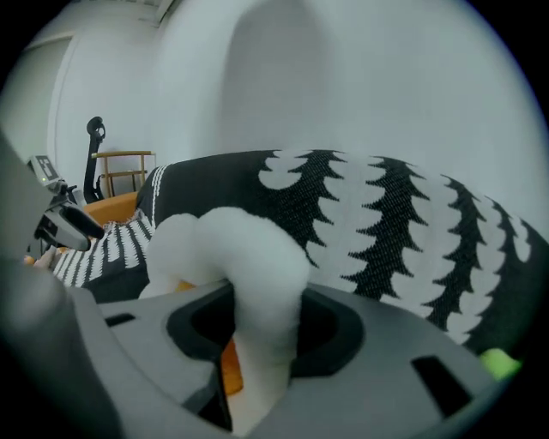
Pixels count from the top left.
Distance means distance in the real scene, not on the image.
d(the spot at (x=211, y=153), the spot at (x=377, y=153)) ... 29.8cm
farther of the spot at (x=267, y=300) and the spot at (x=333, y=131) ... The spot at (x=333, y=131)
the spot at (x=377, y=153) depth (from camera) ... 10.6cm
